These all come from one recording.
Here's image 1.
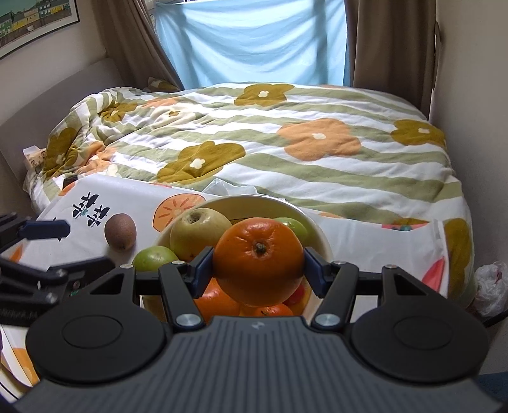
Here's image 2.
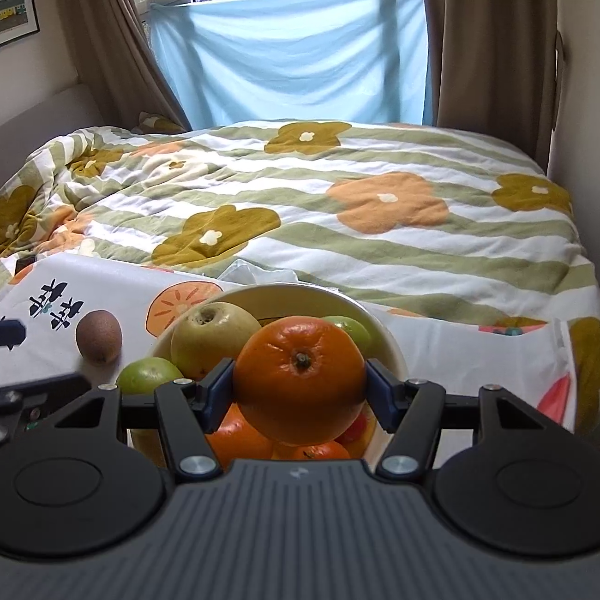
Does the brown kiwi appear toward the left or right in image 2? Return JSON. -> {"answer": "left"}
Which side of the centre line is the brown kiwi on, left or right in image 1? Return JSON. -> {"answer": "left"}
